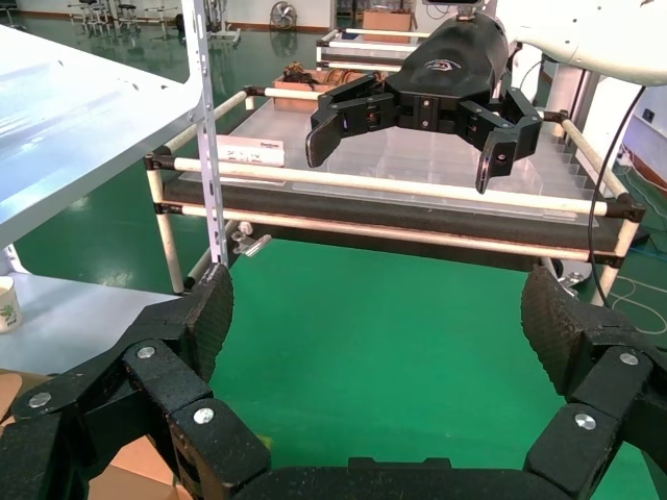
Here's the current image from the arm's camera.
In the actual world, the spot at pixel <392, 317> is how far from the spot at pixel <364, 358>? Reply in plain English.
The Euclidean distance from the spot at pixel <392, 317> to the spot at pixel <364, 358> measures 10.1cm.

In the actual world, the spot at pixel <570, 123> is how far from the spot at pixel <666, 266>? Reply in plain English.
The Euclidean distance from the spot at pixel <570, 123> to the spot at pixel <666, 266> measures 130.1cm.

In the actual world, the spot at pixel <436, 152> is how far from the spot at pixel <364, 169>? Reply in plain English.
The Euclidean distance from the spot at pixel <436, 152> to the spot at pixel <364, 169> measures 23.9cm.

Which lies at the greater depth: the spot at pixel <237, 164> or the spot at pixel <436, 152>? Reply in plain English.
Seen from the camera, of the spot at pixel <237, 164> and the spot at pixel <436, 152> the further one is the spot at pixel <436, 152>.

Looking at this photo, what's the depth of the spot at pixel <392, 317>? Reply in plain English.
The spot at pixel <392, 317> has a depth from the camera of 71.0cm.

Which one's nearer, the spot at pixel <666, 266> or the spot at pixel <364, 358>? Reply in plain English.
Measured from the camera, the closer of the spot at pixel <666, 266> and the spot at pixel <364, 358> is the spot at pixel <364, 358>.

